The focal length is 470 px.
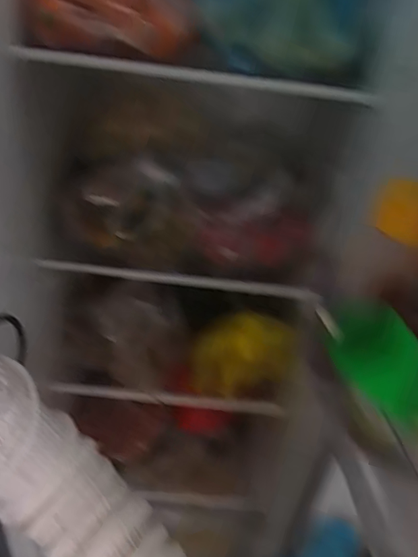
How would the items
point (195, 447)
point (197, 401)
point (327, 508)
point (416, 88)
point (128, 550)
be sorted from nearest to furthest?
1. point (128, 550)
2. point (327, 508)
3. point (416, 88)
4. point (197, 401)
5. point (195, 447)

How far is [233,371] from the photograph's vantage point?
854 millimetres

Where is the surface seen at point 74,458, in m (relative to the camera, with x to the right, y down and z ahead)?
(-0.115, 0.154, 0.401)

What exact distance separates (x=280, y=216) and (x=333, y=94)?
0.670ft

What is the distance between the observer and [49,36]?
0.503 meters

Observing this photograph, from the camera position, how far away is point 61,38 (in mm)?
506

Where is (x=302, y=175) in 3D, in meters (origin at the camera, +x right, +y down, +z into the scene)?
(0.144, -0.159, 0.717)

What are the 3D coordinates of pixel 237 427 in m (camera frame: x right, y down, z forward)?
(0.063, 0.326, 1.021)

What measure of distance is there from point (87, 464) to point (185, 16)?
477 millimetres

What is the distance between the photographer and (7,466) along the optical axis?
1.112 feet

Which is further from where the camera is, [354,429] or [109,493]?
[109,493]

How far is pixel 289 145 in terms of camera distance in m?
0.717

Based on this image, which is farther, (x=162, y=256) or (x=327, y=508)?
(x=162, y=256)

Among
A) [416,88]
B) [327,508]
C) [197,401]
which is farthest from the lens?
[197,401]

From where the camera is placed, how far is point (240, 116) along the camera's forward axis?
0.788 metres

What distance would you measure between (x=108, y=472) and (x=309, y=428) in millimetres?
626

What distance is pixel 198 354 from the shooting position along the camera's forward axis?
2.666ft

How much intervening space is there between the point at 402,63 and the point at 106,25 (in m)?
0.352

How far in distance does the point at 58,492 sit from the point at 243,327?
1.378ft

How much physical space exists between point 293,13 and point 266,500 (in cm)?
87.2

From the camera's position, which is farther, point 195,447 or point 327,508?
point 195,447

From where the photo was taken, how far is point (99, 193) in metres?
0.567

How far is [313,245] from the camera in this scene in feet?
2.307
